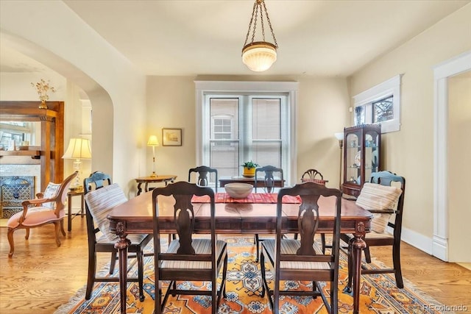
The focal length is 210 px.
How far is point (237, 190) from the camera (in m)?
1.995
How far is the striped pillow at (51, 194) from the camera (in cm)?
299.2
